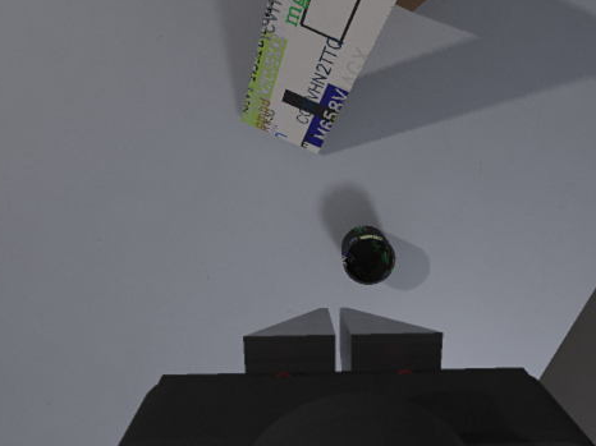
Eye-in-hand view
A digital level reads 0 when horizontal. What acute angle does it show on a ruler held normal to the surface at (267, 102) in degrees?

45

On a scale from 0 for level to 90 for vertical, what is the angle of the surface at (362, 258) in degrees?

0

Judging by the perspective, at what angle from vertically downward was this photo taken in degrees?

16

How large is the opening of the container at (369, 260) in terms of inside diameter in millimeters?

36

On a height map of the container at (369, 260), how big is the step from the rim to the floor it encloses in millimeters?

26

